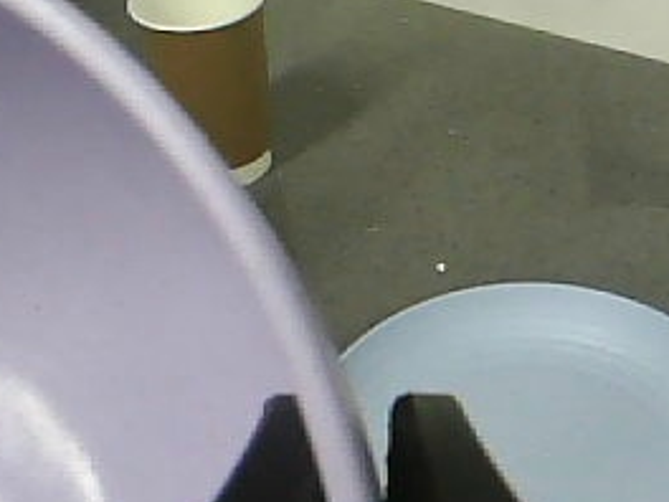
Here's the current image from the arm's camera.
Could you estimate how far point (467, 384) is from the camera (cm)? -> 65.3 centimeters
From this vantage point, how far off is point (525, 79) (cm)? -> 90.1 centimeters
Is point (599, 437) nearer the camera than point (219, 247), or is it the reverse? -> point (219, 247)
